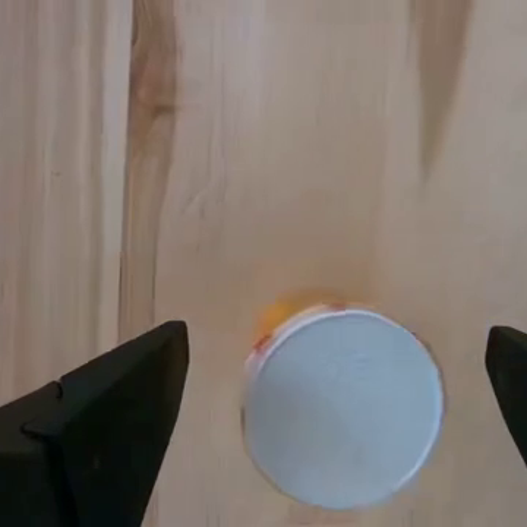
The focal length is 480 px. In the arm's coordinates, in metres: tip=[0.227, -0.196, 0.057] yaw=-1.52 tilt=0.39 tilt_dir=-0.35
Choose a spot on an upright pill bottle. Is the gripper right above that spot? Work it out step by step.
Upright pill bottle: at (341, 406)
Going straight down, the gripper lands at: (345, 350)
Error right in the image ≈ -0.002 m
Error up in the image ≈ -0.012 m
Image right, in the arm's axes = (cos(yaw), sin(yaw)) = (cos(-1.52), sin(-1.52)) = (0.051, -0.999)
Image up, in the arm's axes = (-sin(yaw), cos(yaw)) = (0.999, 0.051)
Move = error right * image right + error up * image up = -0.002 * (0.051, -0.999) + (-0.012) * (0.999, 0.051) = (-0.012, 0.001) m
Goal = tip + move = (0.227, -0.196) + (-0.012, 0.001) = (0.215, -0.195) m
Length of the move = sqrt((-0.012)^2 + 0.001^2) = 0.012 m
Lined up (within 0.02 m)? 0.012 < 0.02, so yes
